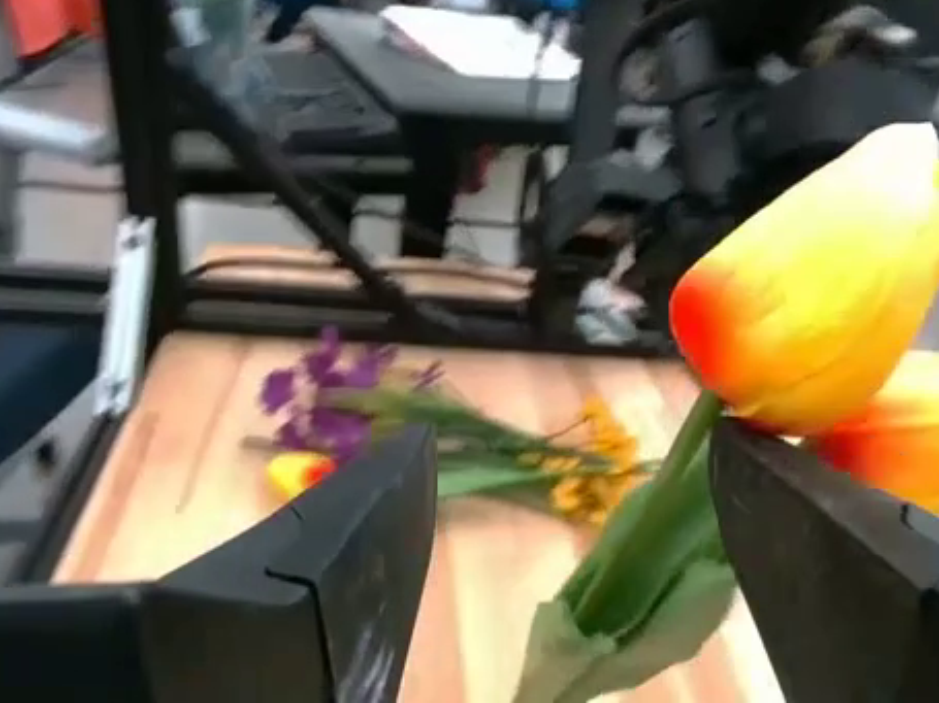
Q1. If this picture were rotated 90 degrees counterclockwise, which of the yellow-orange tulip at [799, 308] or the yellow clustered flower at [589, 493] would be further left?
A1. the yellow-orange tulip

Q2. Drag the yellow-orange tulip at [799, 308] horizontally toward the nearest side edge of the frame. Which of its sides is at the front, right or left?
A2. right

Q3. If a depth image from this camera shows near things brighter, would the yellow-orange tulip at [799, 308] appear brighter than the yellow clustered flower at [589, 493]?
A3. yes

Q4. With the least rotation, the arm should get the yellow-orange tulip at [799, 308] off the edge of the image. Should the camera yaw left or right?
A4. left

